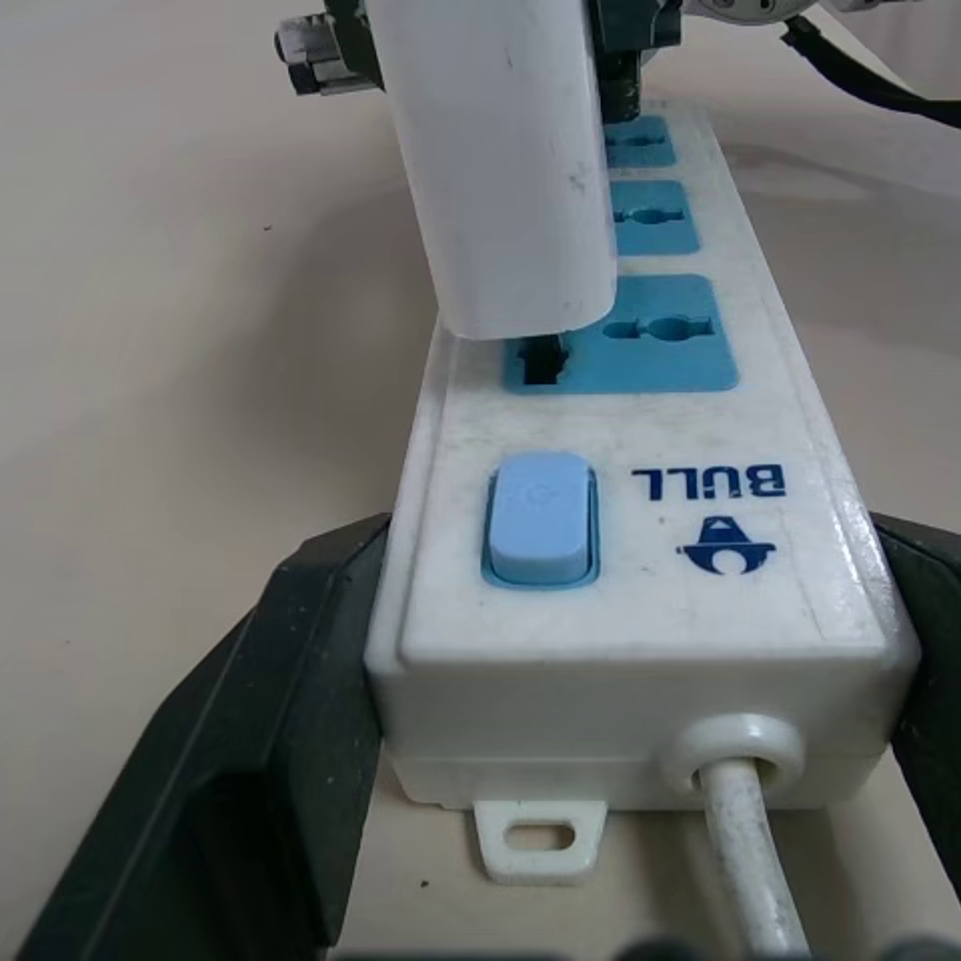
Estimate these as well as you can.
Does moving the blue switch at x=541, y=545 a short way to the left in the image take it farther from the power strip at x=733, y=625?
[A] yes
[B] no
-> A
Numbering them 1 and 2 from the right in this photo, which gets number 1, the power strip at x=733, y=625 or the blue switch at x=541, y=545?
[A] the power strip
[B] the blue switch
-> A
